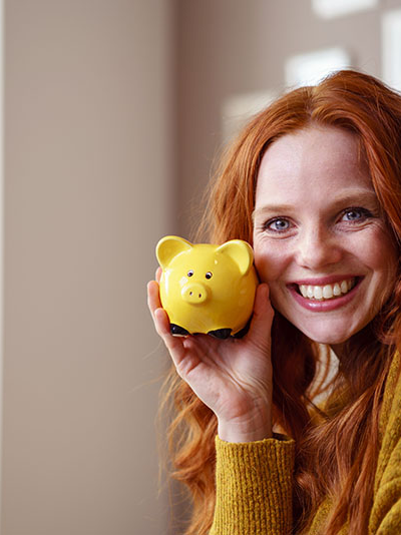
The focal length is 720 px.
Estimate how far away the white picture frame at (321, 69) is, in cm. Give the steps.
Edge pixels: (284, 74), (351, 60)
True size ≈ 27.2 cm
Size in pixels = √((351 − 284)² + (74 − 60)²) = 68 px
Distance from the camera = focal length × true size / size in pixels = 720 × 27.2 / 68 = 288.0 cm
